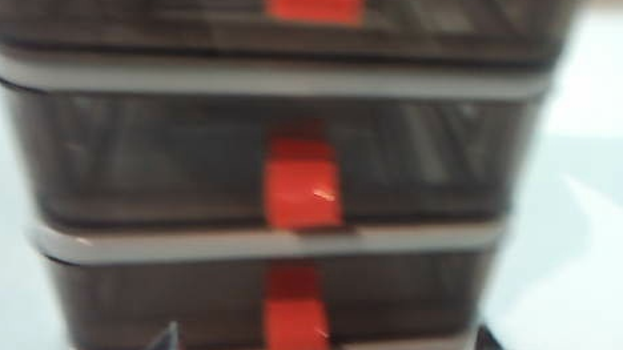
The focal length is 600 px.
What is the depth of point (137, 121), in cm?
13.7
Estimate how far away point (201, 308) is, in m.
0.17
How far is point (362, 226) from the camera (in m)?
0.16
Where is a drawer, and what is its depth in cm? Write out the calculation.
Position in the image: (273, 155)
Edges: (21, 145), (523, 148)
Span in pixels = √((523 − 21)² + (148 − 145)²) = 502 px
Physical span ≈ 12.1 cm
Depth = focal length × physical span / span in pixels = 600 × 12.1 / 502 = 14.5 cm
